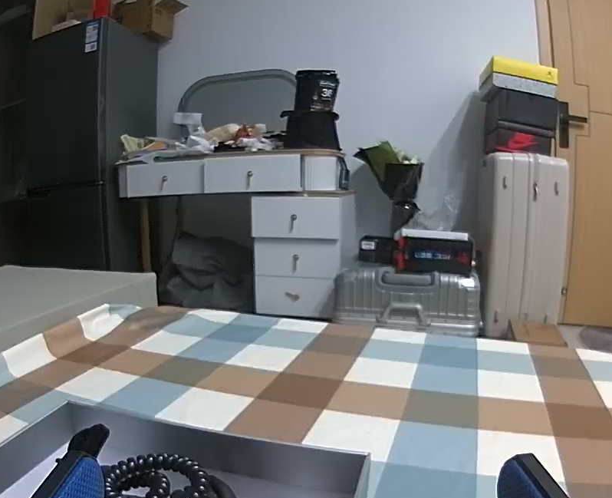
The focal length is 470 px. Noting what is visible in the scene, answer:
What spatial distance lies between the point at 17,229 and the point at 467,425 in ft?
8.158

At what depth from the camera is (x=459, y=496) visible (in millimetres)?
251

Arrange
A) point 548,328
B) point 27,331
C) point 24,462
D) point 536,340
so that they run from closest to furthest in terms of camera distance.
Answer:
point 24,462
point 27,331
point 536,340
point 548,328

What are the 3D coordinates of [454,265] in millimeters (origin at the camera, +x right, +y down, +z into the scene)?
(459, 45, 1418)

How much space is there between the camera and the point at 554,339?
4.338 feet

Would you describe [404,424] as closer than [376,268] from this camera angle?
Yes

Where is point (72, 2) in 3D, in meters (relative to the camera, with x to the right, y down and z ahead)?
(-1.289, -1.443, 2.183)

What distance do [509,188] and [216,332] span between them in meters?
1.270

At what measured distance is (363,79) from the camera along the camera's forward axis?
207.3cm

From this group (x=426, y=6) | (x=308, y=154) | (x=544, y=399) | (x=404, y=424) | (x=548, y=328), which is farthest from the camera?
(x=426, y=6)

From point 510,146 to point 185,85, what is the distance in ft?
5.185

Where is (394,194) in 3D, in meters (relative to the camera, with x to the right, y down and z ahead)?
(0.364, -0.230, 1.931)

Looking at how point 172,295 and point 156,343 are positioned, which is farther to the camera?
point 172,295

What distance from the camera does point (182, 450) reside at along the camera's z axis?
0.227 metres

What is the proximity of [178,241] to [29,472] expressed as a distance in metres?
1.951

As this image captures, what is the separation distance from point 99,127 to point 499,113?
162.1cm

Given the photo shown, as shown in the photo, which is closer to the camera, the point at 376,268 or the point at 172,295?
the point at 376,268

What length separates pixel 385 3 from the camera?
1991mm

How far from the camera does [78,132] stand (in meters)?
1.907

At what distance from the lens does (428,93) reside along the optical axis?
200.9 centimetres

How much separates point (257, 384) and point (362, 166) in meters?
1.737

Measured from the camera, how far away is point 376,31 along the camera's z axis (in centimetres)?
202.2

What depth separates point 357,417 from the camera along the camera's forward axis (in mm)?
363
